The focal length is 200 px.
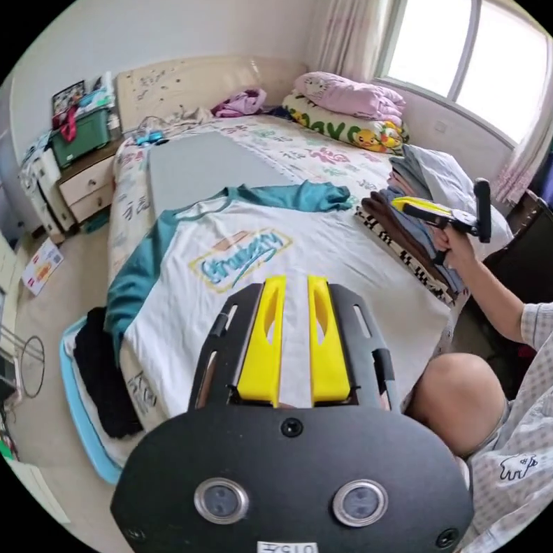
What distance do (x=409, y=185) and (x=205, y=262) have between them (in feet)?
2.048

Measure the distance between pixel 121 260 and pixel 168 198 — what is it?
262 millimetres

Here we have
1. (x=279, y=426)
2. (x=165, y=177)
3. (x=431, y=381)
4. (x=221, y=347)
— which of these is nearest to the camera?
(x=279, y=426)

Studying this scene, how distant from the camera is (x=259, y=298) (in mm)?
102

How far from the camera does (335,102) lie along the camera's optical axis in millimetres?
1039

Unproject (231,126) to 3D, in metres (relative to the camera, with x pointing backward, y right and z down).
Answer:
(-1.216, -0.373, -1.126)

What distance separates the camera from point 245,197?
582mm

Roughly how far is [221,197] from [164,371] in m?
0.502

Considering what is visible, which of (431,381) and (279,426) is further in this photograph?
(431,381)

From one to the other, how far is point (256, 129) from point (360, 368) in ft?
5.020

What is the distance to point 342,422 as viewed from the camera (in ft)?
0.148

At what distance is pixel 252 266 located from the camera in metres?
0.429

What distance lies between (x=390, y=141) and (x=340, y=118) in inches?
15.60

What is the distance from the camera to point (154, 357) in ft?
0.990

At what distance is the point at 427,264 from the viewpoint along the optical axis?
0.451 meters

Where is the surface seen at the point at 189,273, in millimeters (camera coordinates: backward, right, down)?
(-411, -190, -6)

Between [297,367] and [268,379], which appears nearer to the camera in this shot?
[268,379]

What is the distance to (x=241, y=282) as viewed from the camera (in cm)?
40.3

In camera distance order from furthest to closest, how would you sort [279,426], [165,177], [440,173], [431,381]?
[165,177]
[440,173]
[431,381]
[279,426]

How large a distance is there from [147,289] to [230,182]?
464 mm

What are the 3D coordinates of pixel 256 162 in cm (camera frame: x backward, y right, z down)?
(-77.4, -9.5, -49.4)

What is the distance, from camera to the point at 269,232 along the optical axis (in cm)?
49.3
